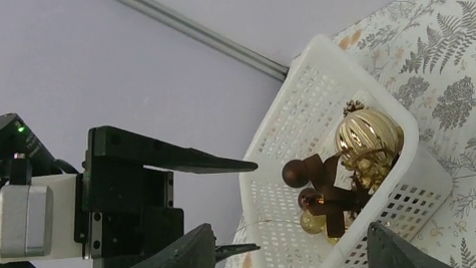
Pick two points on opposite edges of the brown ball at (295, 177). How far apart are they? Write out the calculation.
Real size ≈ 4.4 cm
Opposite edges: (295, 160), (295, 187)
Size in pixels = 187 - 160 = 27 px
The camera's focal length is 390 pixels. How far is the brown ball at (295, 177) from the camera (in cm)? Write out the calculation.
Depth = focal length · real size / size in pixels = 390 · 4.4 / 27 = 63.6 cm
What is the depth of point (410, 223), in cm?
39.3
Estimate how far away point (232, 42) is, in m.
0.943
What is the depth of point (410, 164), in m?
0.313
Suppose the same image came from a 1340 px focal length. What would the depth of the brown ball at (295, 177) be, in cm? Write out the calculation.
Depth = focal length · real size / size in pixels = 1340 · 4.4 / 27 = 218.4 cm
